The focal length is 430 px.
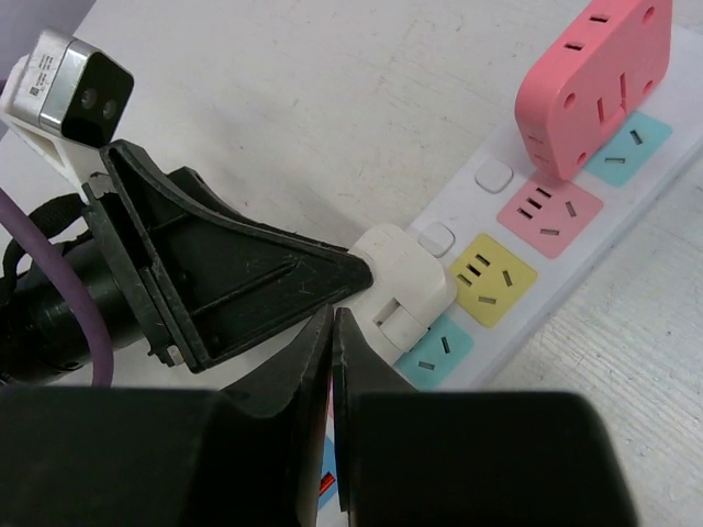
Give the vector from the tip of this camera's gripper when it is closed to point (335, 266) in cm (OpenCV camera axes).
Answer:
(-0.1, -1.8, 4.3)

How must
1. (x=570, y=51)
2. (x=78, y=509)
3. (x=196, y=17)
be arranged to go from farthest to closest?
(x=196, y=17) → (x=570, y=51) → (x=78, y=509)

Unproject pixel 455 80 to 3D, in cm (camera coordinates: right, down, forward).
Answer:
(6.4, -11.7, 26.4)

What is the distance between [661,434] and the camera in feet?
0.607

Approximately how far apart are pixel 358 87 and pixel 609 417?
0.798 feet

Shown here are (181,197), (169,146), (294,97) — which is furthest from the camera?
(169,146)

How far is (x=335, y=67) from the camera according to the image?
11.97 inches

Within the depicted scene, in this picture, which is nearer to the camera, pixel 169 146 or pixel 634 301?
pixel 634 301

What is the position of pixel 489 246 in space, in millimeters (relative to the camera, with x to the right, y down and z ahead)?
(65, -11, 202)

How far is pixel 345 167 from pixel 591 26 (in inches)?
6.27

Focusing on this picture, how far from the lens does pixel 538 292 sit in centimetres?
19.0

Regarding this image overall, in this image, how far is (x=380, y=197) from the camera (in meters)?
0.266

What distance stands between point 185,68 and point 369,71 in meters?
0.180

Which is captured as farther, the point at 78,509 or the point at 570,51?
the point at 570,51

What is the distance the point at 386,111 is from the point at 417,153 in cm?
4.0

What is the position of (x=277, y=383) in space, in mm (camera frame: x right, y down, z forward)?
(-14, 22, 82)

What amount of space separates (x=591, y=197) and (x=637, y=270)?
0.046 meters

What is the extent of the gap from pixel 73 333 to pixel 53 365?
0.022m

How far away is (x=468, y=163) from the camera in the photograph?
0.715ft

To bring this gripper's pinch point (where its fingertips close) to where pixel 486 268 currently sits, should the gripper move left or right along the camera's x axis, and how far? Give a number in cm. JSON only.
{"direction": "right", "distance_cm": 6.9}

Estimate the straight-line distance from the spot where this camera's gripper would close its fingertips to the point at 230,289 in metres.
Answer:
0.060

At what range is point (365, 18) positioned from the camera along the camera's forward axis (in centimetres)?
30.4

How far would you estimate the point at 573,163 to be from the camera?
18.5 cm

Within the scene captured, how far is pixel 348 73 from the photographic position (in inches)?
11.74

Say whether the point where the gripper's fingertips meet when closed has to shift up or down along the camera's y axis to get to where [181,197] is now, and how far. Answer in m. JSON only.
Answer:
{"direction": "up", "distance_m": 0.047}

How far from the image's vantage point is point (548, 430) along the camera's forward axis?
0.105 feet

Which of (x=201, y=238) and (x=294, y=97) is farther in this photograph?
(x=294, y=97)
